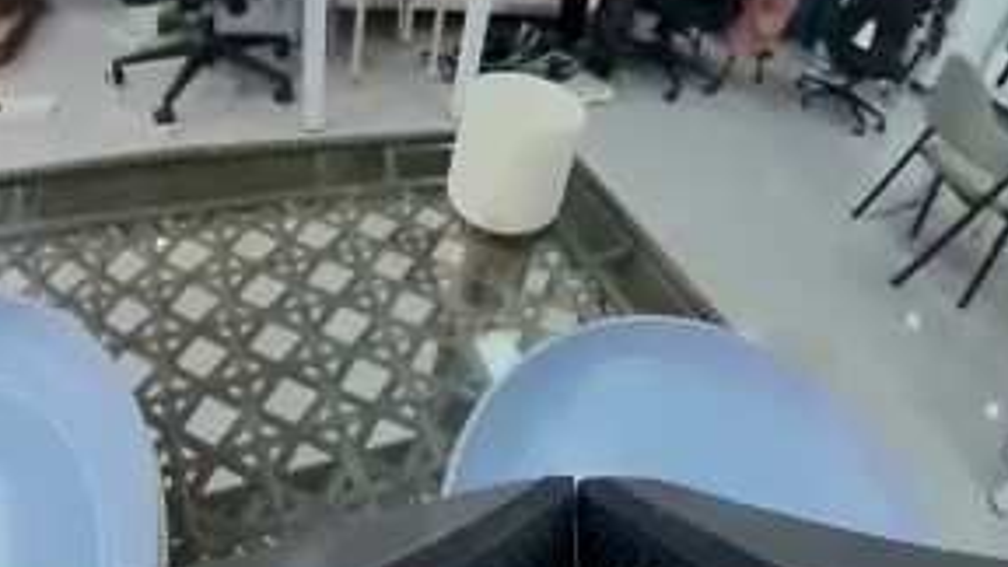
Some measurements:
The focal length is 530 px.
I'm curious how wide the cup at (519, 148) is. 7.8 centimetres.
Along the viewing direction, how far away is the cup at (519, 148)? 33.8 centimetres.
